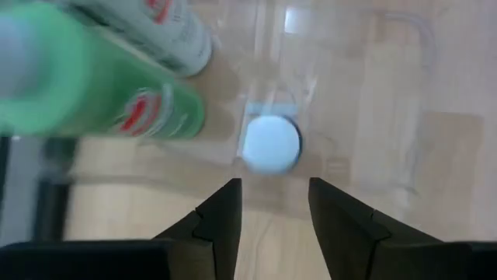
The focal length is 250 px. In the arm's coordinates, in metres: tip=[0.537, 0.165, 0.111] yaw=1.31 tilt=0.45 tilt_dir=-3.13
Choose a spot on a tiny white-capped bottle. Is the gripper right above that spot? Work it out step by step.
Tiny white-capped bottle: pixel (271, 145)
Spot straight below the gripper: (279, 176)
Offset right in the picture ≈ -0.001 m
Offset up in the picture ≈ 0.017 m
Picture right, in the arm's axes = (cos(yaw), sin(yaw)) = (cos(1.31), sin(1.31)) = (0.258, 0.966)
Picture up, in the arm's axes = (-sin(yaw), cos(yaw)) = (-0.966, 0.258)
Move = offset right · picture right + offset up · picture up = -0.001 · (0.258, 0.966) + 0.017 · (-0.966, 0.258) = (-0.017, 0.003) m
New position = tip + move = (0.537, 0.165) + (-0.017, 0.003) = (0.520, 0.168) m
Length of the move = √((-0.017)² + 0.003²) = 0.017 m
Lined up (within 0.02 m)? 0.017 < 0.02, so yes
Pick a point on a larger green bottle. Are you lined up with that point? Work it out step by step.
Larger green bottle: pixel (102, 102)
Spot straight below the gripper: (279, 176)
Offset right in the picture ≈ -0.063 m
Offset up in the picture ≈ 0.033 m
Picture right, in the arm's axes = (cos(yaw), sin(yaw)) = (cos(1.31), sin(1.31)) = (0.258, 0.966)
Picture up, in the arm's axes = (-sin(yaw), cos(yaw)) = (-0.966, 0.258)
Move = offset right · picture right + offset up · picture up = -0.063 · (0.258, 0.966) + 0.033 · (-0.966, 0.258) = (-0.048, -0.052) m
New position = tip + move = (0.537, 0.165) + (-0.048, -0.052) = (0.489, 0.113) m
Length of the move = √((-0.048)² + (-0.052)²) = 0.071 m
Lined up (within 0.02 m)? 0.071 ≥ 0.02, so no
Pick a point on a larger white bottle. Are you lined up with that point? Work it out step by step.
Larger white bottle: pixel (167, 35)
Spot straight below the gripper: (279, 176)
Offset right in the picture ≈ -0.062 m
Offset up in the picture ≈ 0.085 m
Picture right, in the arm's axes = (cos(yaw), sin(yaw)) = (cos(1.31), sin(1.31)) = (0.258, 0.966)
Picture up, in the arm's axes = (-sin(yaw), cos(yaw)) = (-0.966, 0.258)
Move = offset right · picture right + offset up · picture up = -0.062 · (0.258, 0.966) + 0.085 · (-0.966, 0.258) = (-0.098, -0.038) m
New position = tip + move = (0.537, 0.165) + (-0.098, -0.038) = (0.439, 0.127) m
Length of the move = √((-0.098)² + (-0.038)²) = 0.105 m
Lined up (within 0.02 m)? 0.105 ≥ 0.02, so no
